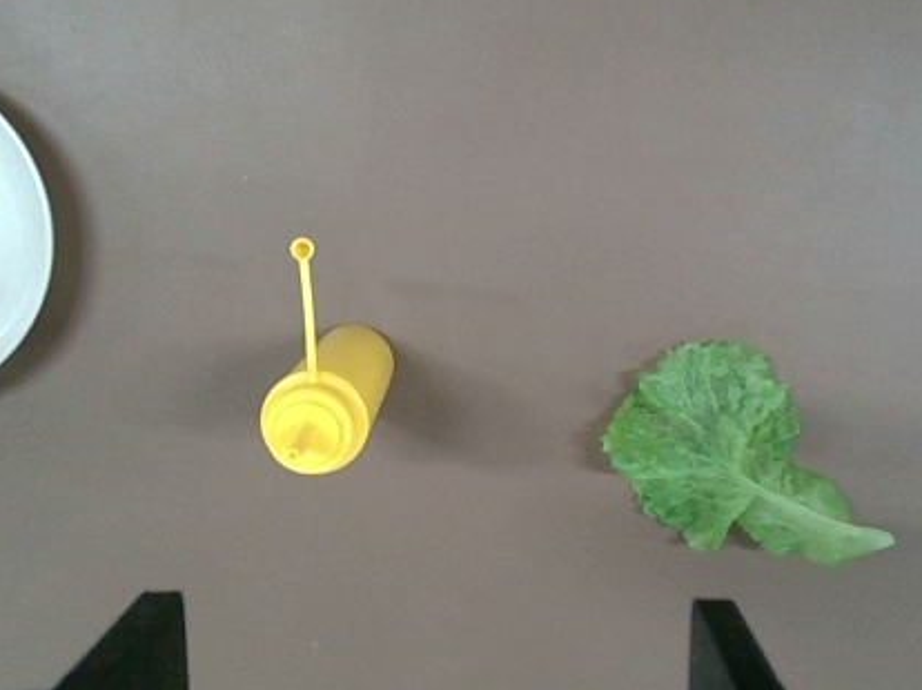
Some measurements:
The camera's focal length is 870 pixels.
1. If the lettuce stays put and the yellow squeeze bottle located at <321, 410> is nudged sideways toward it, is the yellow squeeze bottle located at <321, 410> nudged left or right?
right
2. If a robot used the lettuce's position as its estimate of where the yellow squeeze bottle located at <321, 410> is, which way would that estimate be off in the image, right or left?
right
